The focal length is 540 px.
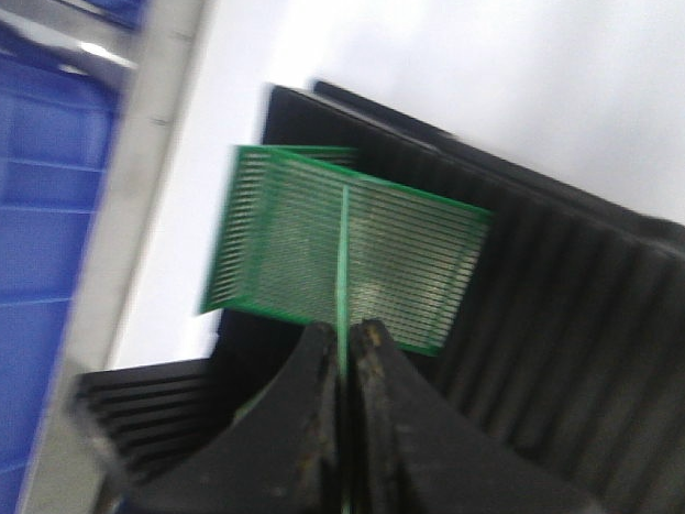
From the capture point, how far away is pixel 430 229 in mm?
182

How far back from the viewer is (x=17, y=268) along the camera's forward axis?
33.7 cm

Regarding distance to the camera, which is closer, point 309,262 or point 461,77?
point 309,262

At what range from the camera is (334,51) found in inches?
10.87

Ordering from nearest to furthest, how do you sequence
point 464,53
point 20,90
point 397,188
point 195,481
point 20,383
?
point 195,481
point 397,188
point 464,53
point 20,90
point 20,383

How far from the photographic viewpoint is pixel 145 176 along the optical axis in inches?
14.46

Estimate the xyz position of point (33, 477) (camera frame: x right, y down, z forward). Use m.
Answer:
(-0.228, 0.162, 0.407)

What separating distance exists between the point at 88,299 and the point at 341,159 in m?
0.25

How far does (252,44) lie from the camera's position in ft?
1.04

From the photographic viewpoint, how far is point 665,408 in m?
0.15

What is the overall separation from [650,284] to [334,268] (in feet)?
0.30

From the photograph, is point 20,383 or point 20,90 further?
point 20,383

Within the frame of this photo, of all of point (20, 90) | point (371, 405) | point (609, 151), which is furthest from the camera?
point (20, 90)

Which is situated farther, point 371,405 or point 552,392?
point 552,392

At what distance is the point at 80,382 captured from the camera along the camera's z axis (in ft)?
0.82

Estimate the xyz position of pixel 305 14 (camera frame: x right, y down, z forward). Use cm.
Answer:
(-2.0, -13.2, 29.0)

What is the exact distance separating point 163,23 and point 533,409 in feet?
0.99

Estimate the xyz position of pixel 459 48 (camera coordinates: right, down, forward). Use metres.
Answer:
(0.050, -0.090, 0.231)

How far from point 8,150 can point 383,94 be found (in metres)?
0.21

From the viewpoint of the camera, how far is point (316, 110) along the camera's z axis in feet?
0.78

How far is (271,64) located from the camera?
0.31 metres

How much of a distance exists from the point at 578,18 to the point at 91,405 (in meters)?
0.25

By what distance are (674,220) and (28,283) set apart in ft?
1.16
